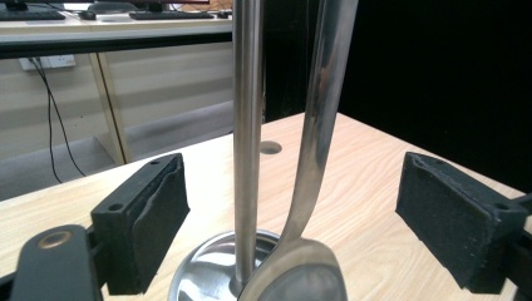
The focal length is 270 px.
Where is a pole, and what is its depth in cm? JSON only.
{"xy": [246, 126], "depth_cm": 16.7}
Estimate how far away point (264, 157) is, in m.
0.479
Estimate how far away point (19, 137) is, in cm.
106.1
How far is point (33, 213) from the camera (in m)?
0.336
